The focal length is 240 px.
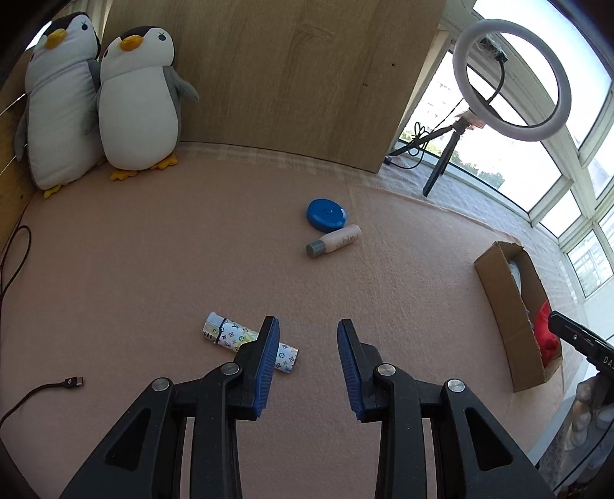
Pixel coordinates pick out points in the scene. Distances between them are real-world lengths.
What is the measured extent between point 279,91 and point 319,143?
11.2 centimetres

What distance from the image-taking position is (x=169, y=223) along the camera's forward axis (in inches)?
9.10

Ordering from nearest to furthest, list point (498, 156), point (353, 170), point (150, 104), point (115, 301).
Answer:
point (115, 301) < point (150, 104) < point (353, 170) < point (498, 156)

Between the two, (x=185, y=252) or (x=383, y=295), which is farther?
(x=383, y=295)

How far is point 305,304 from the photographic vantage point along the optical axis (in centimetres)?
22.7

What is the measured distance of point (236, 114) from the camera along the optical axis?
30.6 centimetres

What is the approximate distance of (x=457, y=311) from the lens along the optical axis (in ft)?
0.917

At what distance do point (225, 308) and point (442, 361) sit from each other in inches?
9.75

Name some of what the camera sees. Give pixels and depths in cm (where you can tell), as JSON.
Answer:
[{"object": "patterned lighter", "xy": [238, 336], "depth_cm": 18.1}, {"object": "USB plug", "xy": [71, 382]}, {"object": "wooden board", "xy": [288, 77], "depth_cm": 27.3}, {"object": "small pink bottle", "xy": [336, 241], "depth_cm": 26.0}, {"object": "round blue case", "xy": [326, 215], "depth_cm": 28.5}]

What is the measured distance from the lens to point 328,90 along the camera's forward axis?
0.294 m

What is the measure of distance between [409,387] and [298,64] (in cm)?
38.8

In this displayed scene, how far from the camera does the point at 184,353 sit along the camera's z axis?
16.8 cm

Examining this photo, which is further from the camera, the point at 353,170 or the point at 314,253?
the point at 353,170

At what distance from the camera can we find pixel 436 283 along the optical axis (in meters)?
0.296

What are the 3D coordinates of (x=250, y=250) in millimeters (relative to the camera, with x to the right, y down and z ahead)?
(-61, -12, 243)

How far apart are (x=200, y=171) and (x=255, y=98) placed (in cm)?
14.2

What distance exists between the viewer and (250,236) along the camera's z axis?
0.252 metres

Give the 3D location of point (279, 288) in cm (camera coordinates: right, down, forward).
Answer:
(-2.8, 2.6, 22.8)
